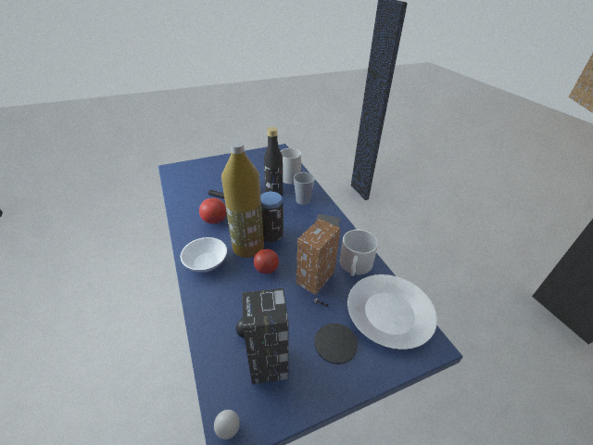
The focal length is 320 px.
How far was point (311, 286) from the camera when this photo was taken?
77.5 centimetres

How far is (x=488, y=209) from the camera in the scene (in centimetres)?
253.2

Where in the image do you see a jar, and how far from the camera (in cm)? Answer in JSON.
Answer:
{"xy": [272, 216], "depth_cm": 85.7}

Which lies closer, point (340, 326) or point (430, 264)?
point (340, 326)

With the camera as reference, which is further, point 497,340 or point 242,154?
point 497,340

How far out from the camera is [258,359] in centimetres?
56.3

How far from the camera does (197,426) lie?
1.354 meters

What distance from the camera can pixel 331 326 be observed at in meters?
0.714

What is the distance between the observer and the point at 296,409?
1.931 ft

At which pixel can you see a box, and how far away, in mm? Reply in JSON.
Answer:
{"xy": [317, 255], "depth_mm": 699}

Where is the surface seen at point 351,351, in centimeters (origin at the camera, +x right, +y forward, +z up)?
(11.4, 67.0, -26.7)

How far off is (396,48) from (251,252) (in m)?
1.659

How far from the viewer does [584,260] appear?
159.1 cm

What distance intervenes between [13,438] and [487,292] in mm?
2400

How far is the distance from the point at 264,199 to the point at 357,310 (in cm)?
35.9

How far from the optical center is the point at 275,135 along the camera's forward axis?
3.152ft

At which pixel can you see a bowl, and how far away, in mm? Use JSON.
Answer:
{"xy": [204, 254], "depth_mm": 876}

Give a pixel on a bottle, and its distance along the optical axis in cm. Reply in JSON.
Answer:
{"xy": [243, 202], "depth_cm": 75.7}

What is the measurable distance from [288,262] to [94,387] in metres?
1.257

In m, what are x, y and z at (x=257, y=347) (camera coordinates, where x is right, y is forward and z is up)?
(-0.065, 0.536, -0.206)

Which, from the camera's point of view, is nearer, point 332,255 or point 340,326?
point 340,326
